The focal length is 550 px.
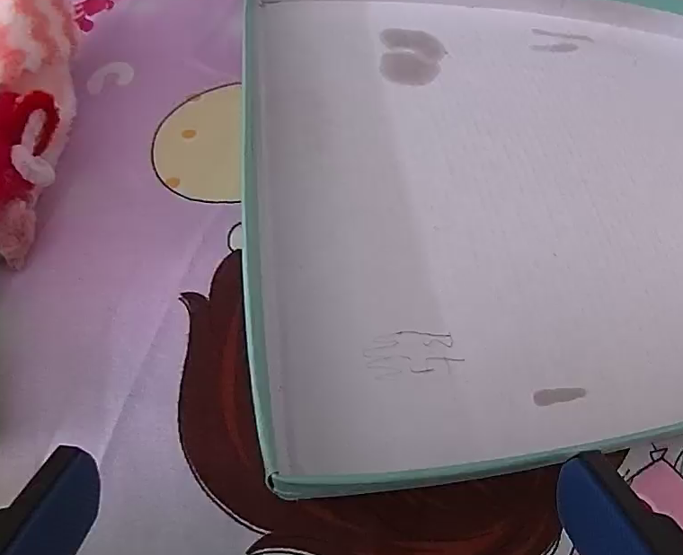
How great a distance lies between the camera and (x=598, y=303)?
17.3 cm

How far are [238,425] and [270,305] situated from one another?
0.04 metres

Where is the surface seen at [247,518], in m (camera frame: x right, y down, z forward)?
(-0.024, 0.063, 0.133)

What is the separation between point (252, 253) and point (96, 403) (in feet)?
0.20

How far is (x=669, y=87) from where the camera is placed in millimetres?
244

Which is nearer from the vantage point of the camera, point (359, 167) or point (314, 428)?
point (314, 428)

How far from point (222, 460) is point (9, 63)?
152mm

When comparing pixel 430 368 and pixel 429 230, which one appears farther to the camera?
pixel 429 230

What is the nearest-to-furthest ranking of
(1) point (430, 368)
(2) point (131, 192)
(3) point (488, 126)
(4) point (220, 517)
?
(4) point (220, 517) → (1) point (430, 368) → (2) point (131, 192) → (3) point (488, 126)

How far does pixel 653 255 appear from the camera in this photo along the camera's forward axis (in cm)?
18.5

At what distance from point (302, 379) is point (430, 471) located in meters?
0.05

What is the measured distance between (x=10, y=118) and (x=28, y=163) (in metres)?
0.02

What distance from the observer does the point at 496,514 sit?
0.453 ft

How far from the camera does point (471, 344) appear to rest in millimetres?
162

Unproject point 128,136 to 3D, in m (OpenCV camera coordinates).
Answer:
(-0.081, -0.054, 0.196)

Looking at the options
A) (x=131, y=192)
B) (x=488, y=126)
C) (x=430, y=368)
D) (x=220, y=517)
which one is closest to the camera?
(x=220, y=517)

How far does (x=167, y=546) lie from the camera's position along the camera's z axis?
127 mm

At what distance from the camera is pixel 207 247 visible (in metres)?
0.17

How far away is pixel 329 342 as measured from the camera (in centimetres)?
15.9

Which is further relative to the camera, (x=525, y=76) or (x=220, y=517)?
(x=525, y=76)

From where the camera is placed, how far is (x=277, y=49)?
0.23 metres

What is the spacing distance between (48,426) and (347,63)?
0.596 ft

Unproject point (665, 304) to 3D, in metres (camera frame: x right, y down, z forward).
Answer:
(0.116, 0.009, 0.174)
